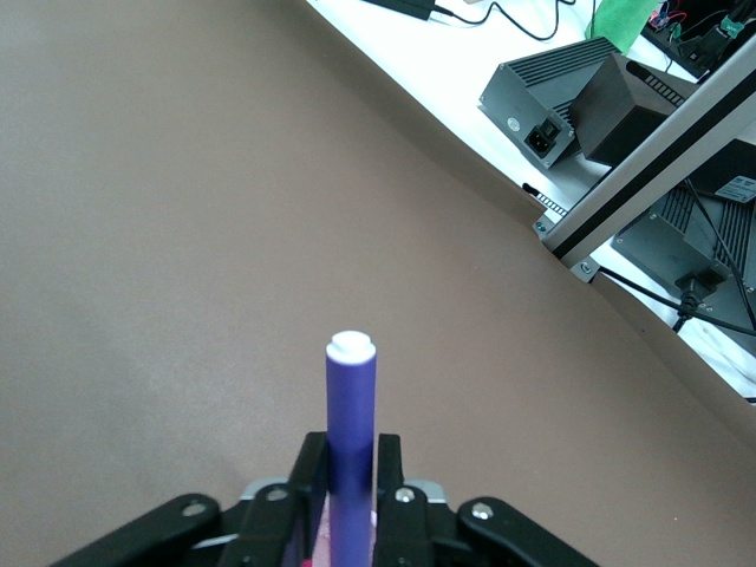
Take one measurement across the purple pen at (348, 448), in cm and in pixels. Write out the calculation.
Physical size ~ 1.4 cm
Edges: (328, 448), (373, 448)
Apparent size = 373 - 328 = 45 px
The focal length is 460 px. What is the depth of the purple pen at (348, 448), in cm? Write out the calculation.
Depth = focal length * physical size / apparent size = 460 * 1.4 / 45 = 14.3 cm
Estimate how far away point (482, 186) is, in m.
0.457
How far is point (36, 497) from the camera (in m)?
0.232
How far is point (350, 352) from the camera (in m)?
0.135
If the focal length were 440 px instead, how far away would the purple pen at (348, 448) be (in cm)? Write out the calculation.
Depth = focal length * physical size / apparent size = 440 * 1.4 / 45 = 13.7 cm
